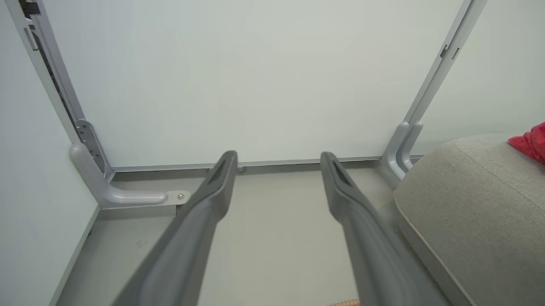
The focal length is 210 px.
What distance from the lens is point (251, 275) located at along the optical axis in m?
0.485

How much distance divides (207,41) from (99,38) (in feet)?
0.704

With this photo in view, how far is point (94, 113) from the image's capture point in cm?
48.4

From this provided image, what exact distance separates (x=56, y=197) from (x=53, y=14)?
13.58 inches

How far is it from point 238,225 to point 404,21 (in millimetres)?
705

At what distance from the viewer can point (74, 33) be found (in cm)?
38.2

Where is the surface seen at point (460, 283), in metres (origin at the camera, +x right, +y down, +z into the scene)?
(0.385, 0.284, 0.400)

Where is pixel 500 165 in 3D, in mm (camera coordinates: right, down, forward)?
(447, 38, 384)

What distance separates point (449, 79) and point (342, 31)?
44.7 centimetres

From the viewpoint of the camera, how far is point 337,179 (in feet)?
0.283

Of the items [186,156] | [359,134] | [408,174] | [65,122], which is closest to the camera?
[65,122]

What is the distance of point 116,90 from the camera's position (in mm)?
465

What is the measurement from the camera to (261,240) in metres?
0.558

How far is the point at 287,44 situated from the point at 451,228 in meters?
0.546

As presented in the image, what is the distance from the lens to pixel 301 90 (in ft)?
1.876

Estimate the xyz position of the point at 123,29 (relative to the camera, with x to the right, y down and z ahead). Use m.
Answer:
(-0.302, -0.236, 0.399)

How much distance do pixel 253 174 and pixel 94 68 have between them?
532 millimetres

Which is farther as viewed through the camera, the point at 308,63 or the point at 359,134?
the point at 359,134

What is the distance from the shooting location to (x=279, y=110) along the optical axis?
0.594m

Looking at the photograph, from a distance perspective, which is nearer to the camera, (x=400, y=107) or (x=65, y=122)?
(x=65, y=122)

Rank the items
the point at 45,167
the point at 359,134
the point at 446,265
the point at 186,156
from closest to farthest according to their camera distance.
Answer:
the point at 45,167 → the point at 446,265 → the point at 186,156 → the point at 359,134

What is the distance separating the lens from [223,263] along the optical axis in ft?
1.631
